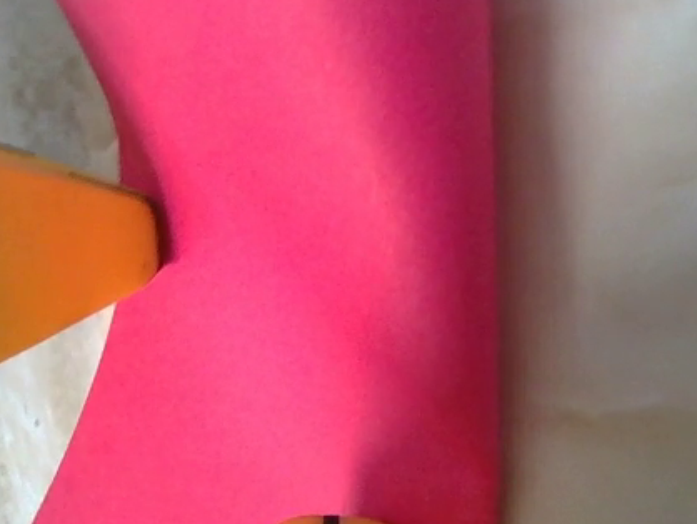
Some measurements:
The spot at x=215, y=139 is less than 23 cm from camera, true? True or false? true
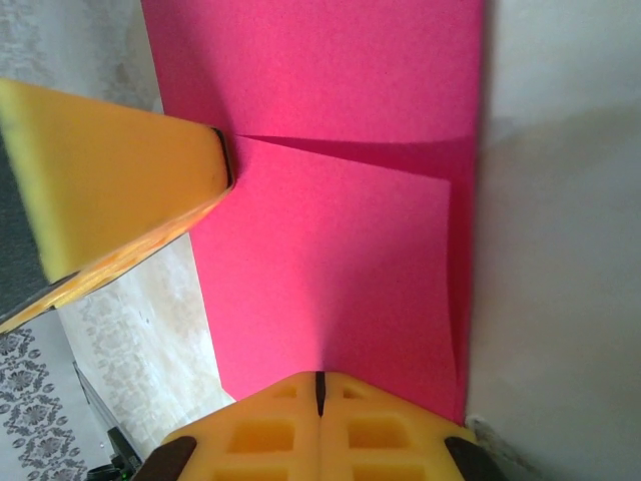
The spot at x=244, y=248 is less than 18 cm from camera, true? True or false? true
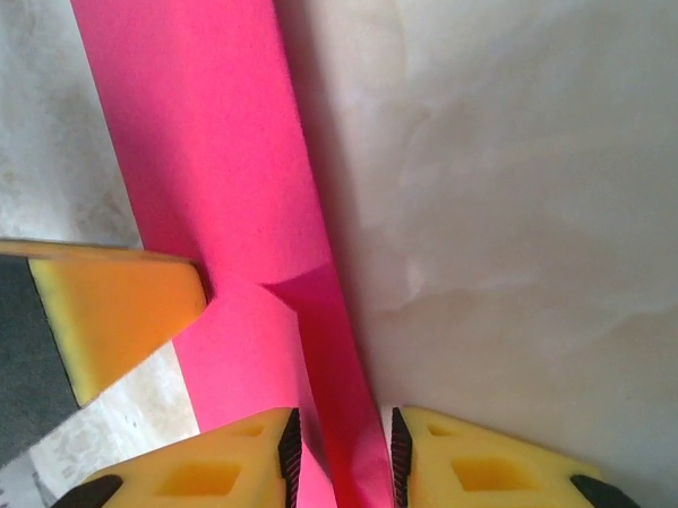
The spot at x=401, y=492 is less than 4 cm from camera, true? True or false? false
